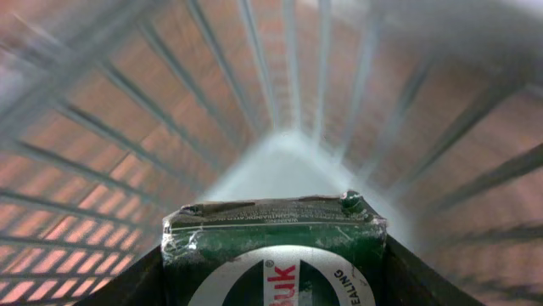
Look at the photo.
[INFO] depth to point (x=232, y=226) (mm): 74
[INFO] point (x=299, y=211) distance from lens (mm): 81
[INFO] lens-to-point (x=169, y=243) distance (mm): 73
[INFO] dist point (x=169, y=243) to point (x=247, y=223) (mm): 21
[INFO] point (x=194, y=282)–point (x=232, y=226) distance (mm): 18
